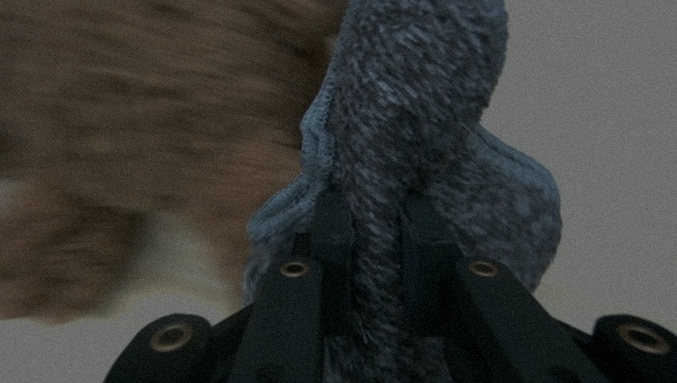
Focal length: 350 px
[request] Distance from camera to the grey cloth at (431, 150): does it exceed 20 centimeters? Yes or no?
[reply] No
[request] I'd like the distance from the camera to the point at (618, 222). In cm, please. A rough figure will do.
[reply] It's roughly 17 centimeters from the lens.
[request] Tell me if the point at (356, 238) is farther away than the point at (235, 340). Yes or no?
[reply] Yes
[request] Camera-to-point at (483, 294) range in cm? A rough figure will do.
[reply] That's 6 centimeters.
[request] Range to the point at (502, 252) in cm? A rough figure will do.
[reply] That's 9 centimeters.
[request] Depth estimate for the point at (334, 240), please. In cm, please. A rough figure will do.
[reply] Estimated at 8 centimeters.
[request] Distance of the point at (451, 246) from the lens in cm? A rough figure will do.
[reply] Estimated at 7 centimeters.
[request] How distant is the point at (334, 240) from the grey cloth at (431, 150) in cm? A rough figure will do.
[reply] Best guess: 3 centimeters.
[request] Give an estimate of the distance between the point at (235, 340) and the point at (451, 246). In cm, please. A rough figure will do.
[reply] 5 centimeters or so.
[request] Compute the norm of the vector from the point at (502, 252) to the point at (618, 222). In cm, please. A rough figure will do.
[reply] About 12 centimeters, straight-line.
